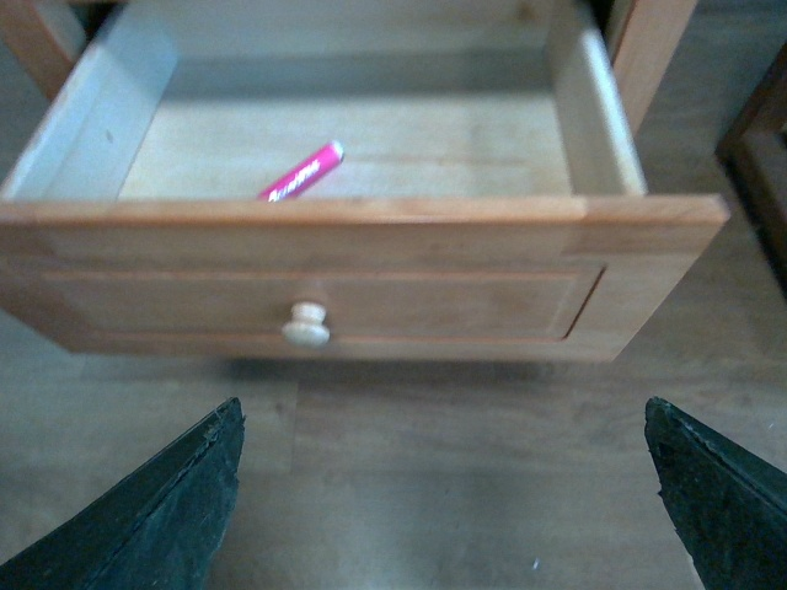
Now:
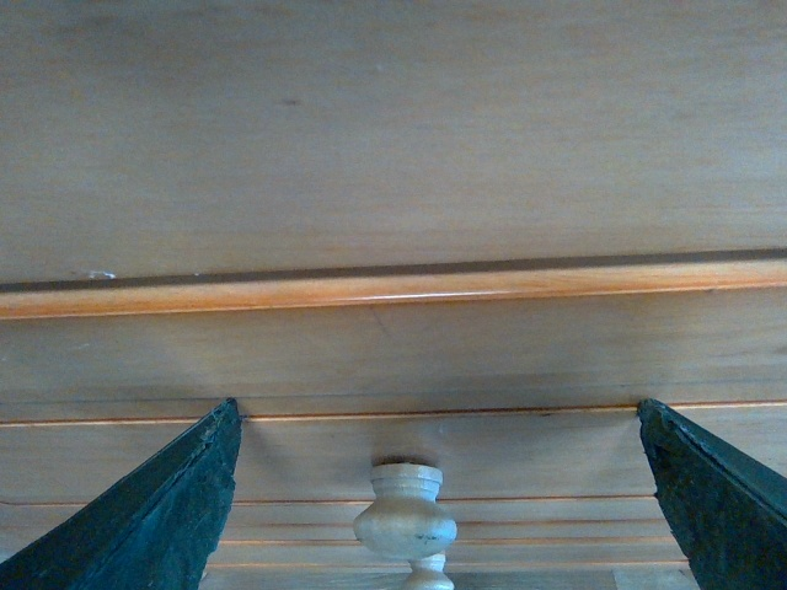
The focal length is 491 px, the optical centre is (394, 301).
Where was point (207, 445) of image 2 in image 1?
on the gripper
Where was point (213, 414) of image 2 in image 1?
on the gripper
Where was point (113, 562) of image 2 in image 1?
on the gripper
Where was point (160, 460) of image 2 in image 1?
on the gripper
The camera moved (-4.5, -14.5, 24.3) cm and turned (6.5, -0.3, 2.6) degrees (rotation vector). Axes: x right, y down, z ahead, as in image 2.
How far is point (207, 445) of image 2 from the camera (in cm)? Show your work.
Match in image 1: it moves with the camera, so can't triangulate
Estimated depth ≈ 8.2 cm
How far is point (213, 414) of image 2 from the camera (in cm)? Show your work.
Match in image 1: it moves with the camera, so can't triangulate
Estimated depth ≈ 8.8 cm
